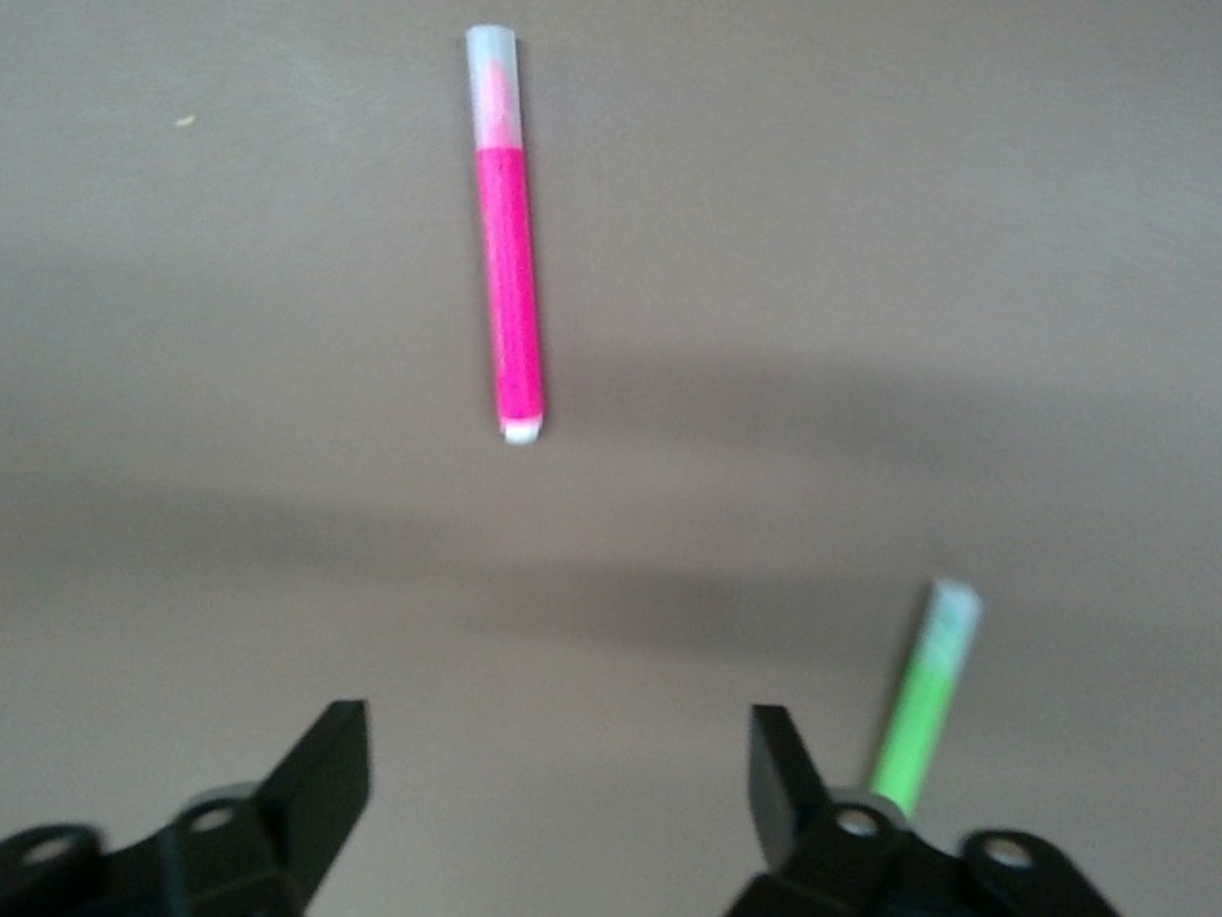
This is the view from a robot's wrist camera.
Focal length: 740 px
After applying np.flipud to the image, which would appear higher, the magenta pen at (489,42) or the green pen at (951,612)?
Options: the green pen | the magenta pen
the green pen
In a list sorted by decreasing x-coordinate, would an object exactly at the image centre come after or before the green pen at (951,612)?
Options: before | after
after
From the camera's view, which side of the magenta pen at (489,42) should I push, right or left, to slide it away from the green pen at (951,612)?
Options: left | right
right
